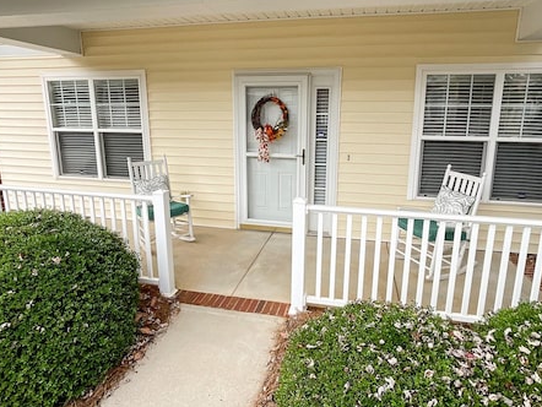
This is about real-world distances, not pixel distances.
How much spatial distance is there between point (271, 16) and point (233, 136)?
154 centimetres

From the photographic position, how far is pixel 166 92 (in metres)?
4.50

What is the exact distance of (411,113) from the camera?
3829mm

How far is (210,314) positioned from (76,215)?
1.37 m

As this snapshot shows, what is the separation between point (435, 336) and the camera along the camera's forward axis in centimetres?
178

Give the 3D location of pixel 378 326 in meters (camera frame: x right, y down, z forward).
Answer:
(0.57, 0.65, 1.85)

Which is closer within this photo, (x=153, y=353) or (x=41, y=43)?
(x=153, y=353)

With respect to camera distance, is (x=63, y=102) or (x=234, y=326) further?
(x=63, y=102)

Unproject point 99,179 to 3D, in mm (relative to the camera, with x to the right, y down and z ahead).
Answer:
(-2585, -382, 5146)

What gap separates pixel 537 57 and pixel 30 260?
15.8 ft

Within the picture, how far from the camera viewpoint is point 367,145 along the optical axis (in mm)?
4052

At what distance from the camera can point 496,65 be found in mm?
3462

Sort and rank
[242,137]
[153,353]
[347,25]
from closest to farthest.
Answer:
[153,353], [347,25], [242,137]

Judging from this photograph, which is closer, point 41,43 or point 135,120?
point 41,43

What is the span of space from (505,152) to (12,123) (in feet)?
22.6

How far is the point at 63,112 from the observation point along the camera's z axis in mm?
5048

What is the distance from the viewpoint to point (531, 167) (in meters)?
3.72

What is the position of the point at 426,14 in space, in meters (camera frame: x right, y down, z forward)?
(1.71, -2.09, 3.52)

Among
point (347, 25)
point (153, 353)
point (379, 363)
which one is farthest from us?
point (347, 25)

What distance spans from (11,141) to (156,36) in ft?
10.0

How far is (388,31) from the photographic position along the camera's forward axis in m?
3.67

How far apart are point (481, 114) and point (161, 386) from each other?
13.1 feet

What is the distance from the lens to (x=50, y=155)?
526 centimetres
